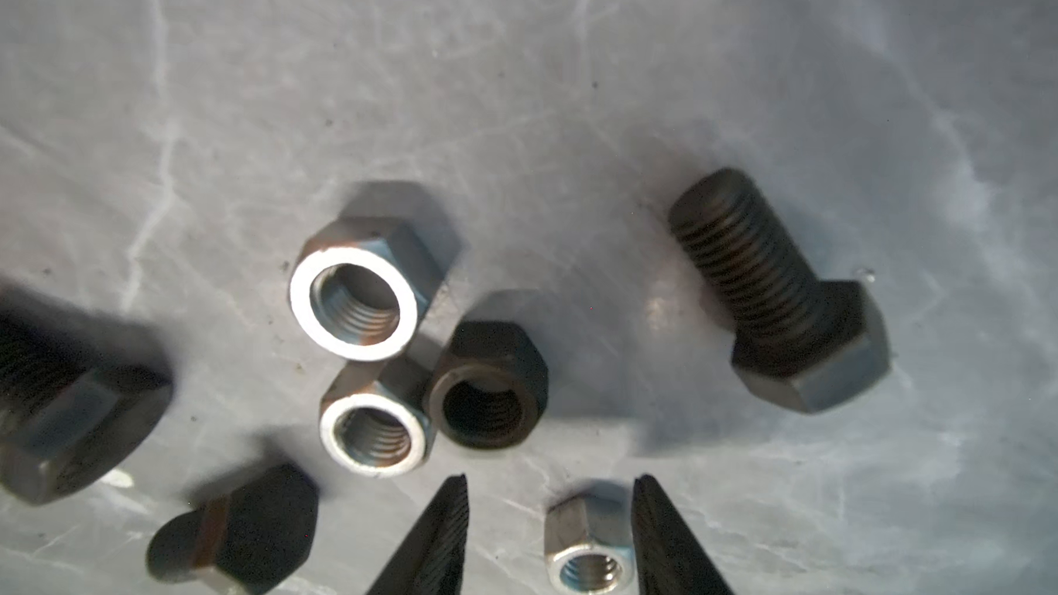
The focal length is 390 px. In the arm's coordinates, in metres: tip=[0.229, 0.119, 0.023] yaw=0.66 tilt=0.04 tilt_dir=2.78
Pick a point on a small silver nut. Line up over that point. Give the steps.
Small silver nut: pixel (587, 544)
Where the gripper would land: (546, 455)
Gap right in the image ≈ 0.011 m
Gap up in the image ≈ -0.016 m
Image right, in the arm's axes = (cos(yaw), sin(yaw)) = (cos(0.66), sin(0.66)) = (0.790, 0.613)
Image up, in the arm's axes = (-sin(yaw), cos(yaw)) = (-0.613, 0.790)
Move = gap right × image right + gap up × image up = 0.011 × (0.790, 0.613) + (-0.016) × (-0.613, 0.790) = (0.018, -0.006) m
New position = tip + move = (0.229, 0.119) + (0.018, -0.006) = (0.247, 0.113) m
Distance to move = √(0.018² + (-0.006)²) = 0.019 m
Lined up to begin with (within 0.02 m)? 0.019 < 0.02, so yes
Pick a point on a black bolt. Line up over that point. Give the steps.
Black bolt: pixel (785, 296)
Where the gripper would land: (546, 455)
Gap right in the image ≈ 0.042 m
Gap up in the image ≈ 0.054 m
Image right, in the arm's axes = (cos(yaw), sin(yaw)) = (cos(0.66), sin(0.66)) = (0.790, 0.613)
Image up, in the arm's axes = (-sin(yaw), cos(yaw)) = (-0.613, 0.790)
Move = gap right × image right + gap up × image up = 0.042 × (0.790, 0.613) + 0.054 × (-0.613, 0.790) = (0.000, 0.068) m
New position = tip + move = (0.229, 0.119) + (0.000, 0.068) = (0.229, 0.187) m
Distance to move = √(0.000² + 0.068²) = 0.068 m
Lined up to begin with (within 0.02 m)? 0.068 ≥ 0.02, so no
